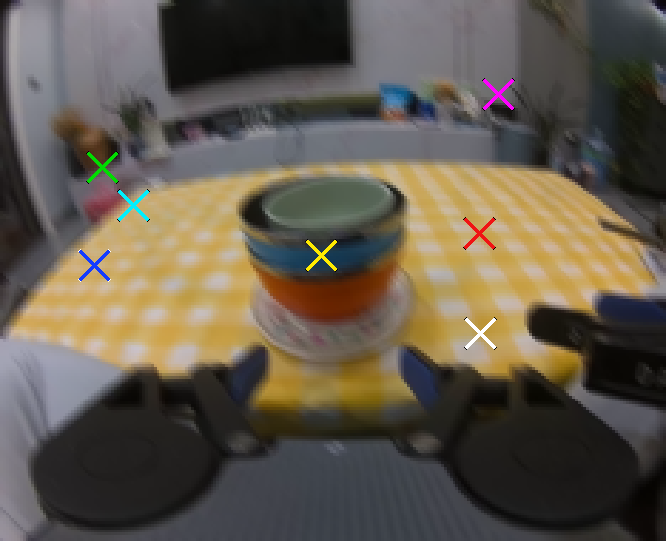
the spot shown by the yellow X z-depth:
16.3cm.
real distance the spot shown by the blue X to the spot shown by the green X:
197.7cm.
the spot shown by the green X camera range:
170.5cm.
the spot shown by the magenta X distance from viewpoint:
157.5cm.
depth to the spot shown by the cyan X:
60.2cm.
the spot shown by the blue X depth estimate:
40.8cm.
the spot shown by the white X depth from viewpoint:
26.0cm.
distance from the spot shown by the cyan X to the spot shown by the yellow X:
65.1cm.
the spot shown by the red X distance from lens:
40.4cm.
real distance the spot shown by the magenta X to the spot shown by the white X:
203.3cm.
